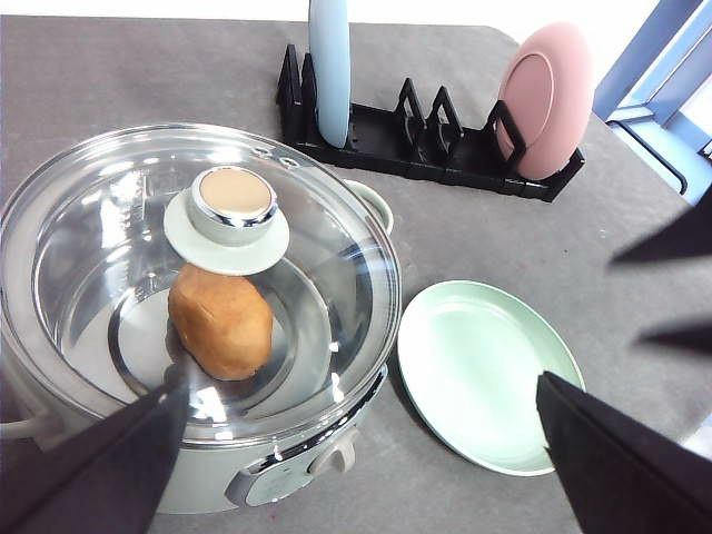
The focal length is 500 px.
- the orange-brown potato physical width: 87 mm
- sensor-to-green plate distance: 531 mm
